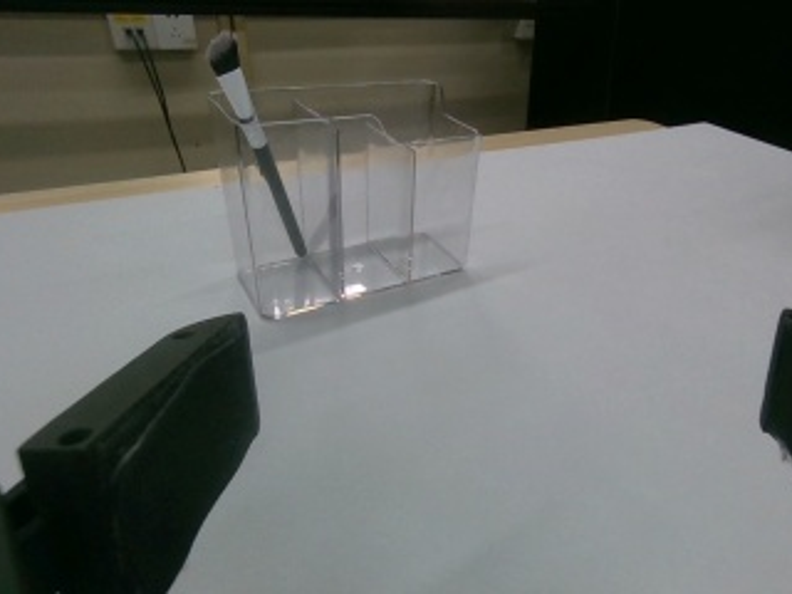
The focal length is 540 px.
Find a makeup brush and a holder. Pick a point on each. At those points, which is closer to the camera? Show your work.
Makeup brush: at (223, 55), depth: about 19.2 cm
Holder: at (372, 152), depth: about 25.8 cm
Depths: 19.2 < 25.8
Answer: makeup brush
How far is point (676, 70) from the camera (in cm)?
132.1
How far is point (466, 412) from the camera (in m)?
0.23
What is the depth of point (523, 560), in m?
0.18
